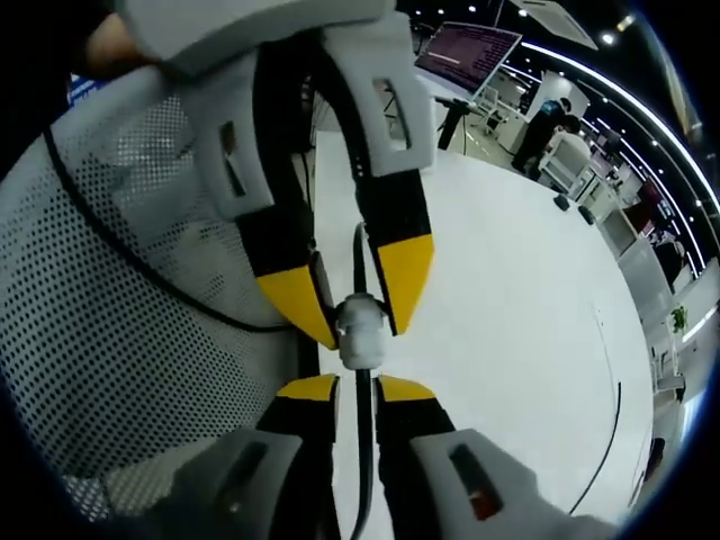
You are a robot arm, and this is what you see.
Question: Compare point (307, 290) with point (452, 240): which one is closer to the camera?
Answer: point (307, 290)

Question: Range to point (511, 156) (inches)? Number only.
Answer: 113.1

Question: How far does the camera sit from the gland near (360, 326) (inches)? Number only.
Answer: 3.6

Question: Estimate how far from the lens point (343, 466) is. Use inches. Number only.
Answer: 5.9

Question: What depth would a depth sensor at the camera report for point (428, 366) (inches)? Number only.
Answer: 8.5

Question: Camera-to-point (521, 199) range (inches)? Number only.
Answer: 18.8

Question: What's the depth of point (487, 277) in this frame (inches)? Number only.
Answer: 11.8

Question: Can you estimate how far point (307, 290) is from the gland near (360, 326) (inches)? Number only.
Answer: 1.0

